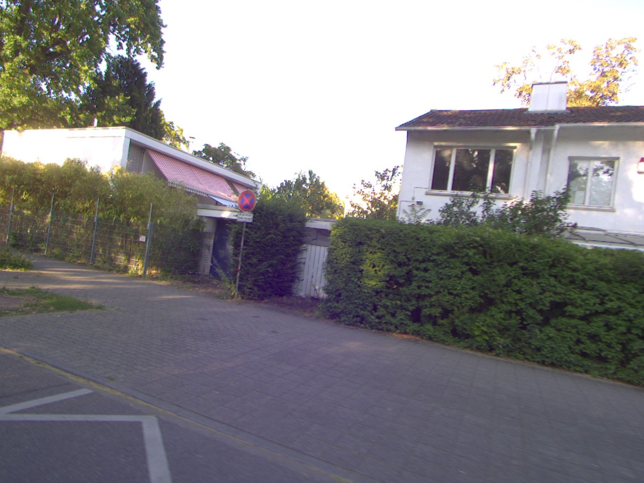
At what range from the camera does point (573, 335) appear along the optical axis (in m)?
7.95

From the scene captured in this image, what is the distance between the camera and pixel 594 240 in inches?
371

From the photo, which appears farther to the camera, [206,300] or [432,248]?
[206,300]

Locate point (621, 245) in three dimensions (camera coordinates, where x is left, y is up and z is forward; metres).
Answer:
(-6.23, -0.09, 9.04)

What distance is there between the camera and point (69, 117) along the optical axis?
2493 cm

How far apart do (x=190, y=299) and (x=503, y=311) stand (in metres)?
7.12

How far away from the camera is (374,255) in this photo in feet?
31.4

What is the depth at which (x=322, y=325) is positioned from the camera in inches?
364

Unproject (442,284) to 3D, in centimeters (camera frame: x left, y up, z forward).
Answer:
(-251, -86, 888)

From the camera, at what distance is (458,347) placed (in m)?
8.73

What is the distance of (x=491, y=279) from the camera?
859cm

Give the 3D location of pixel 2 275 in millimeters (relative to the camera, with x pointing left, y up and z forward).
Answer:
(7963, -801, 10032)

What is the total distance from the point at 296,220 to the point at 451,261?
5.31 metres

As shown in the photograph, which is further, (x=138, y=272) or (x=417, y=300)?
(x=138, y=272)

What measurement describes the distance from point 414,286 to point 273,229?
439 cm

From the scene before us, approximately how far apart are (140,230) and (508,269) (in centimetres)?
1096

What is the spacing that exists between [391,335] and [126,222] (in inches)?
382

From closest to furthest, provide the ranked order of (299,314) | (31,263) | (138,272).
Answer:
(299,314), (31,263), (138,272)

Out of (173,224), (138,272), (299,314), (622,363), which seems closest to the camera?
(622,363)

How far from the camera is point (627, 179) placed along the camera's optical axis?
12.7 meters

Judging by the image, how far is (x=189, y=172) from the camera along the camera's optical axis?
2356 centimetres

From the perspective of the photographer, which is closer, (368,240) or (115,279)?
(368,240)

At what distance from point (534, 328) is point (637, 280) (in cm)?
192
